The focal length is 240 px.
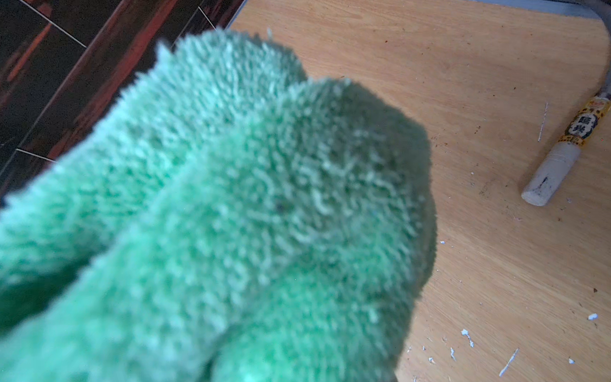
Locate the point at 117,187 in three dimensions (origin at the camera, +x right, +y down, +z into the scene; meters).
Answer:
(-0.038, -0.001, 0.049)

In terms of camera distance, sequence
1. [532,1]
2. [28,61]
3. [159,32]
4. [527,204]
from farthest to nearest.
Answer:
[159,32], [28,61], [532,1], [527,204]

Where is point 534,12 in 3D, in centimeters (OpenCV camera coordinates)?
(31.9, -23.2, 34.4)

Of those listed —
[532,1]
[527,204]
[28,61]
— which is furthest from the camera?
[28,61]

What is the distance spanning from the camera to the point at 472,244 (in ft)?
0.944

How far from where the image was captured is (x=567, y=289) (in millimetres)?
247

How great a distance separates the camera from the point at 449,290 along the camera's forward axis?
0.283 meters

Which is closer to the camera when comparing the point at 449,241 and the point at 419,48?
the point at 449,241

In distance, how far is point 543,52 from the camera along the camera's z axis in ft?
1.059

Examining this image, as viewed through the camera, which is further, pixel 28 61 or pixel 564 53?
pixel 28 61

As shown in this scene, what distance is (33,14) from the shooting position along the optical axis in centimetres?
41.2

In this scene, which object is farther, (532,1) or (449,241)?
(532,1)

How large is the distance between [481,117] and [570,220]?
14.5cm

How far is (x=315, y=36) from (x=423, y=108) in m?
0.260

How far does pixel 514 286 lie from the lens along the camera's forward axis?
26.3 cm

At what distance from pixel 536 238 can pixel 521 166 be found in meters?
0.079

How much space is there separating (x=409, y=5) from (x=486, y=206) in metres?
0.343

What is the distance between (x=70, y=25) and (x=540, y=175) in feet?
2.517

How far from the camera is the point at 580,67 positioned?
0.991ft

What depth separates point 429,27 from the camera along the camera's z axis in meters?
0.395

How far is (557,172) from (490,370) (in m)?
0.208

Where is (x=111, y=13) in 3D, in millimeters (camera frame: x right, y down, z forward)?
(-388, -329, 484)

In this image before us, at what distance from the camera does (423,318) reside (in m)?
0.284
